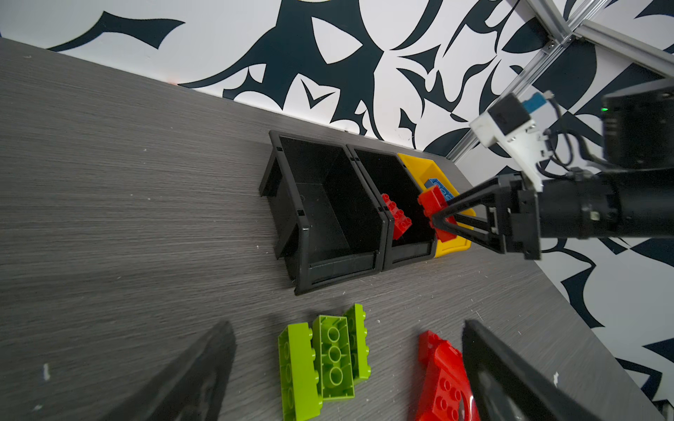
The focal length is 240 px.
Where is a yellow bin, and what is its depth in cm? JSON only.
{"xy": [422, 167], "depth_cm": 49.3}
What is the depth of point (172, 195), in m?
0.266
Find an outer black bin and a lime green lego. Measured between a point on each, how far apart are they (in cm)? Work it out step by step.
Outer black bin: pixel (331, 221), depth ~ 36.0 cm
Lime green lego: pixel (331, 363), depth ~ 21.3 cm
Offset in the image plane ~ 10.9 cm
Depth offset = 36.0 - 21.3 = 14.7 cm
Straight-line distance = sqrt(offset in the image plane**2 + depth offset**2) = sqrt(10.9**2 + 14.7**2) = 18.3 cm
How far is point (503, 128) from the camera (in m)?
0.231
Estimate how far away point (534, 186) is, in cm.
22.8
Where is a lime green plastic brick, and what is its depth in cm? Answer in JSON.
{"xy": [300, 396], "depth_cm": 17.9}
